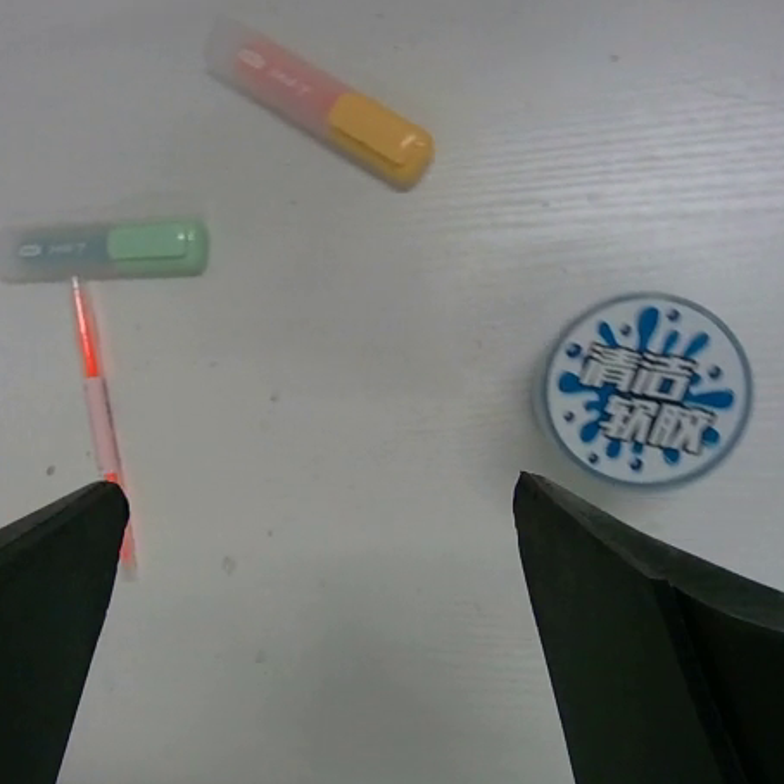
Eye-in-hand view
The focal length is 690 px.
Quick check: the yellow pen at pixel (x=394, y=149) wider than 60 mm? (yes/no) no
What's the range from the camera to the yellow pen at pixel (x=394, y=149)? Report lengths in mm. Measured from the camera, the yellow pen at pixel (x=394, y=149) is 288 mm away.
